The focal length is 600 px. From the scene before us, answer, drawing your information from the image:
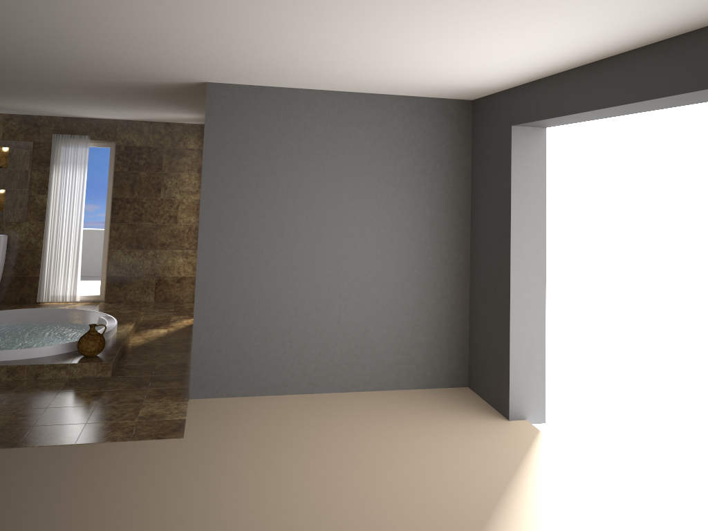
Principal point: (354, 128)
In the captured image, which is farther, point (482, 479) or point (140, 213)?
point (140, 213)

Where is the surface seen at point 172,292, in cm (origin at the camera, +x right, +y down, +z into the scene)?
(-252, 228, 828)

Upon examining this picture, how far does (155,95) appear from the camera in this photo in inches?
226

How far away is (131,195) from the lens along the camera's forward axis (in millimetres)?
8277

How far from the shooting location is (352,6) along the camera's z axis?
8.82 ft

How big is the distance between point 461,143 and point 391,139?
0.65 m

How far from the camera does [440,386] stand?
5.10 meters

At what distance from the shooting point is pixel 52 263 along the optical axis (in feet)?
26.1

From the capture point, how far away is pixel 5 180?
7936mm

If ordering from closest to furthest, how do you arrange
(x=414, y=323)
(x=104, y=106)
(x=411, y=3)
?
(x=411, y=3) < (x=414, y=323) < (x=104, y=106)

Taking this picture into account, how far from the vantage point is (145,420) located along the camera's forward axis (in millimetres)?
4208

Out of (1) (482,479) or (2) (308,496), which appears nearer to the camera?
(2) (308,496)

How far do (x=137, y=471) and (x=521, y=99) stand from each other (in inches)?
138

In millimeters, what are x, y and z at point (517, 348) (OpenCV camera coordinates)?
(1229, 1660, 4493)

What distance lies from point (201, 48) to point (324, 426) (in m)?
2.75

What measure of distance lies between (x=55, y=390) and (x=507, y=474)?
3484 mm

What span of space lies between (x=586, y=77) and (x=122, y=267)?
6790mm

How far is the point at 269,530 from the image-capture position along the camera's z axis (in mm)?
2933

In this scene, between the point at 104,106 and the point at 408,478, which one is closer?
the point at 408,478

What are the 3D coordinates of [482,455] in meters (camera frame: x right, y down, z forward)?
(0.82, 2.10, 3.83)

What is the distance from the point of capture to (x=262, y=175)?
492 centimetres

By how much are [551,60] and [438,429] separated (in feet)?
8.81

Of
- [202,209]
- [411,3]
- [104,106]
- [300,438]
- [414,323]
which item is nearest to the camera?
[411,3]
